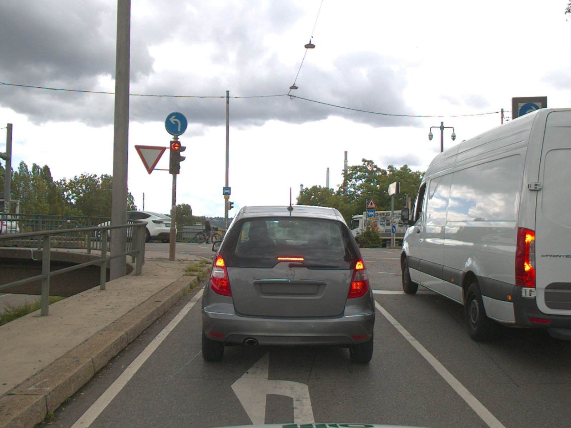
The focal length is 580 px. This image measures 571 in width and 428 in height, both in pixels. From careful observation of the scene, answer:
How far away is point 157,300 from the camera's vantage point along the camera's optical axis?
8.57 metres

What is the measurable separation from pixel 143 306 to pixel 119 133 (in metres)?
5.10

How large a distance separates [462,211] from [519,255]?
2.19m

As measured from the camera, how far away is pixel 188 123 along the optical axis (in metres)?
15.8

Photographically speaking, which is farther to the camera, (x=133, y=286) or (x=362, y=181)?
(x=362, y=181)

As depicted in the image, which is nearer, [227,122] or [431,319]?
[431,319]

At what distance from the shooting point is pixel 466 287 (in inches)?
306

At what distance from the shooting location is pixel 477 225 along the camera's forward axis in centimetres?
729

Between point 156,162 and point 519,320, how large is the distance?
11476mm

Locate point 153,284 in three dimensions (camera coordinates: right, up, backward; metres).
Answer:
(-2.38, -1.21, -10.49)

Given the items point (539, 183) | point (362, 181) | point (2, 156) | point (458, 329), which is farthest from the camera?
point (362, 181)

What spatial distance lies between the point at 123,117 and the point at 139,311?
5.64 m

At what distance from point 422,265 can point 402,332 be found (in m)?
2.92

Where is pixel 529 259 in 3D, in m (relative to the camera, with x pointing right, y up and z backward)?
(2.43, -0.43, -5.69)

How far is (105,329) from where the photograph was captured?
6.42 meters

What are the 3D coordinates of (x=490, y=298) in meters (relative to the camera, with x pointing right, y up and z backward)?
(2.39, -0.94, -6.68)

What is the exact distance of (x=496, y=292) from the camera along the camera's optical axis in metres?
6.43

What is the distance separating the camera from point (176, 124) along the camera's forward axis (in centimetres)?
1571

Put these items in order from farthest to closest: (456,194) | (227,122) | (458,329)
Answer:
(227,122), (456,194), (458,329)

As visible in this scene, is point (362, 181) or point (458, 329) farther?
point (362, 181)

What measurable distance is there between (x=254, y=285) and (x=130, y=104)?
788cm

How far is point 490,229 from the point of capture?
6803mm

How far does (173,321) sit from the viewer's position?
309 inches
